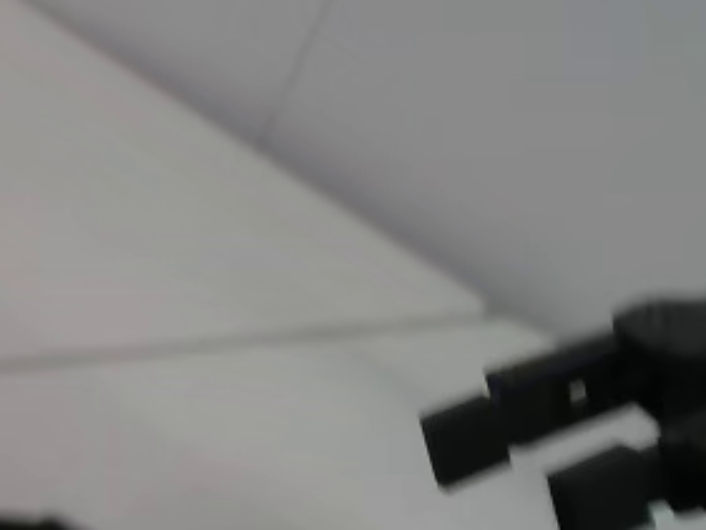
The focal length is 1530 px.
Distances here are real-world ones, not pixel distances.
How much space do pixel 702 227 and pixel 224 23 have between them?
1.165ft

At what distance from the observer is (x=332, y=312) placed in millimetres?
796

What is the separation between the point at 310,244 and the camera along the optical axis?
2.931 ft

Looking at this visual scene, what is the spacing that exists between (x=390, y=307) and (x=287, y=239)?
7.4 cm

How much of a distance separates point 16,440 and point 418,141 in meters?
0.519

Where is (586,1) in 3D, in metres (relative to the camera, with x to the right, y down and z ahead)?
(0.144, -0.163, 0.941)

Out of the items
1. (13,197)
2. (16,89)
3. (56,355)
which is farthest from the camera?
(16,89)

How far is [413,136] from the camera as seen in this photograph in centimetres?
99.8

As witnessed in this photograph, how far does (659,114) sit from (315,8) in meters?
0.245

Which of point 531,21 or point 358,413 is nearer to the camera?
point 358,413

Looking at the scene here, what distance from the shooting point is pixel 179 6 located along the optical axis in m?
1.067

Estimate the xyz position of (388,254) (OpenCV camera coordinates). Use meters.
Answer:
(0.022, -0.006, 0.950)

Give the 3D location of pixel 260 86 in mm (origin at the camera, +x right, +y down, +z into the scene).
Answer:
(-62, -120, 1045)

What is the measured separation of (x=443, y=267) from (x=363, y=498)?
1.333 feet

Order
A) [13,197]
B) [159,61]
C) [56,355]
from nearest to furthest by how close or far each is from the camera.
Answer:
[56,355]
[13,197]
[159,61]

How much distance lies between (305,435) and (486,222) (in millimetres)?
376

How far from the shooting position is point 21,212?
72.4 centimetres

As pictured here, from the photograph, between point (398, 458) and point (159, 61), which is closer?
point (398, 458)

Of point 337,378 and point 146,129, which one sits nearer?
point 337,378

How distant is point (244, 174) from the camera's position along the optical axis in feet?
3.159

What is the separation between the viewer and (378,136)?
1010 millimetres

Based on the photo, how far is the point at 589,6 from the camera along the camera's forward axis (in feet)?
3.084

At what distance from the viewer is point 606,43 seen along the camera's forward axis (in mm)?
937
